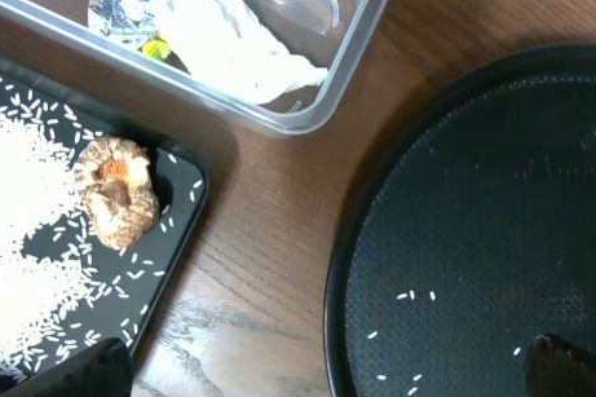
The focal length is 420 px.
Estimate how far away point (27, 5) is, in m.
0.25
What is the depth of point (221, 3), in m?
0.24
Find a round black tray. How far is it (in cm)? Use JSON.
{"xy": [543, 211], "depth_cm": 29.1}
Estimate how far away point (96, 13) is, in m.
0.24
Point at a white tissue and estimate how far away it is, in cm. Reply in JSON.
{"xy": [237, 60], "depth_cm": 24.5}
